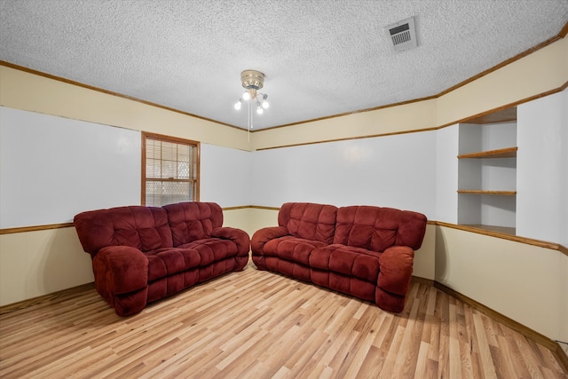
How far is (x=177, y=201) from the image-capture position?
160 inches

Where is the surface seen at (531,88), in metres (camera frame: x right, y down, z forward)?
(2.26, -0.92, 2.10)

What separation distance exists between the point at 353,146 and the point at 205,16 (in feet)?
9.28

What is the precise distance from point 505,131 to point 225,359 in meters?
3.79

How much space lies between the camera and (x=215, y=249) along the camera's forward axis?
3.16m

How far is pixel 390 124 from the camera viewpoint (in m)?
3.51

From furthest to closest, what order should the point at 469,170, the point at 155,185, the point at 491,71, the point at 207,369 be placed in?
the point at 155,185
the point at 469,170
the point at 491,71
the point at 207,369

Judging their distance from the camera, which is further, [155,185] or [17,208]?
[155,185]

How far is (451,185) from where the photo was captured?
2.93 meters

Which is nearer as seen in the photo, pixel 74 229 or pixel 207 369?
pixel 207 369

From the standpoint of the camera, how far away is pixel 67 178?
2787mm

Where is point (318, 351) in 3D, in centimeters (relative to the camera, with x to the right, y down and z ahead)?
(28, 131, 187)

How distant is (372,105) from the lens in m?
3.56

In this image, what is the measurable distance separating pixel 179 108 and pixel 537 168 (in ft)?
14.9

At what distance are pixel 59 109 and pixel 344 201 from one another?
13.4 feet

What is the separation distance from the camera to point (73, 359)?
1.74 metres

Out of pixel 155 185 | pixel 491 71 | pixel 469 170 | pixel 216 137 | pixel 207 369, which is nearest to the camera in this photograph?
pixel 207 369

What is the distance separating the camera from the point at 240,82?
9.39 feet

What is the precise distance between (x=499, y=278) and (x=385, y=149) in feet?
6.67

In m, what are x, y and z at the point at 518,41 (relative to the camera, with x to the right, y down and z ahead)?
(2.01, -1.27, 1.98)

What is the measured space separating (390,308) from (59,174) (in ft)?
13.3

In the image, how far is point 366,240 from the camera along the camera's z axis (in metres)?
3.19

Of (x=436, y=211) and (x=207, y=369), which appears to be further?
(x=436, y=211)
